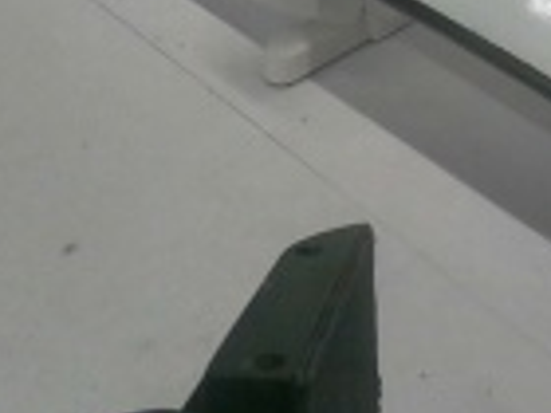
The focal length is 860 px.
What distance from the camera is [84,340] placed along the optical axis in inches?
6.65

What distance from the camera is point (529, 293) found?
15.9cm

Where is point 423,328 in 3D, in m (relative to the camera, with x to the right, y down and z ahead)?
(0.027, 0.023, 0.158)

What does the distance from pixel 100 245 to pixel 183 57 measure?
5.9 cm

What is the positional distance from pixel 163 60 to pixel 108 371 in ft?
0.283

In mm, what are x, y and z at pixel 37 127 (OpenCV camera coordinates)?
(-50, -17, 210)

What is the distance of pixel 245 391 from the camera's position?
7.2cm

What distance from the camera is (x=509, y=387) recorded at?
146mm

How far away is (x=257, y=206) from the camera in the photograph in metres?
0.185

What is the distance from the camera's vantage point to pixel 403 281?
0.166 metres

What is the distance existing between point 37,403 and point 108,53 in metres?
0.095

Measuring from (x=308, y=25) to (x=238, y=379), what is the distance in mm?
145

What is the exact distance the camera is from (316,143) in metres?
0.195

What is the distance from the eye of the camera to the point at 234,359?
0.075 m

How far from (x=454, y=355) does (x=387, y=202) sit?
0.132 feet

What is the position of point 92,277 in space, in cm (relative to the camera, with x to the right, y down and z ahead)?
(-3.4, 1.4, 17.9)

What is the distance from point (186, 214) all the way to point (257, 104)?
3.5cm

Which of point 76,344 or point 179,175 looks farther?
point 179,175

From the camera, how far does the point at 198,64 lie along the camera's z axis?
21.8cm
